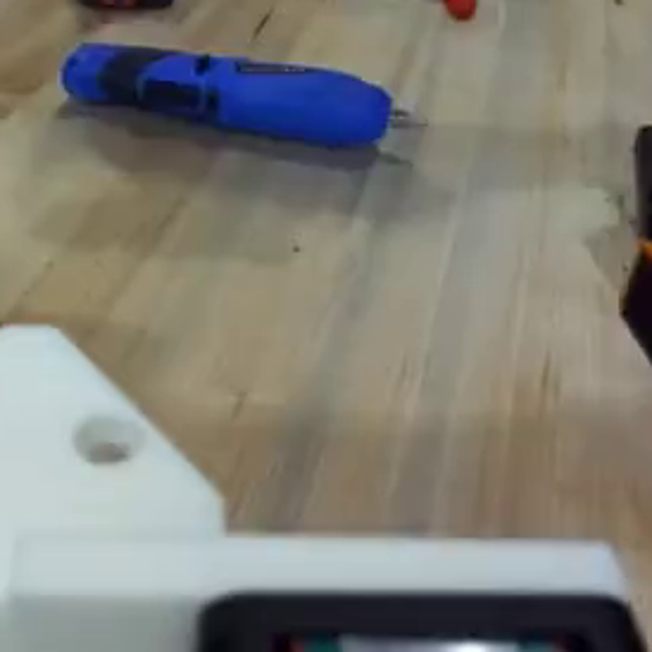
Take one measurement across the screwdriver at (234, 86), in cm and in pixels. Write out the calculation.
Physical size ≈ 4.4 cm
Endpoints: (228, 127), (239, 57)
Size in the image = sqrt((239 - 228)^2 + (127 - 57)^2) = 71 px
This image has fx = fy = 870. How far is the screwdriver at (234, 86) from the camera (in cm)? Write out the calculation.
Depth = focal length * physical size / size in the image = 870 * 4.4 / 71 = 53.9 cm
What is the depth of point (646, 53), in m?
0.678
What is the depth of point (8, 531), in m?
0.116
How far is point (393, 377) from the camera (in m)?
0.388
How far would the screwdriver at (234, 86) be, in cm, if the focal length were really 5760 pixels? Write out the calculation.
Depth = focal length * physical size / size in the image = 5760 * 4.4 / 71 = 357.0 cm
